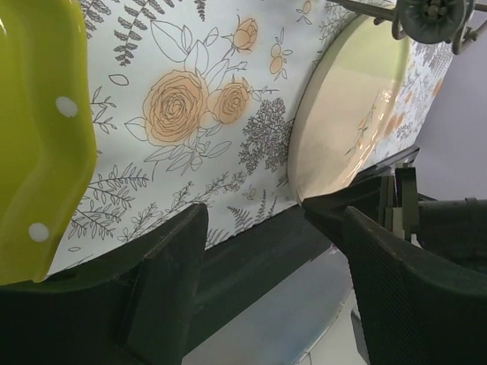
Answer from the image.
(1) Would shoving the yellow-green dotted plate at pixel (48, 146) leftward bring it closer to the middle of the picture?
Solution: no
(2) If you had to point to where the yellow-green dotted plate at pixel (48, 146) is, would you point right or left of centre?
Solution: left
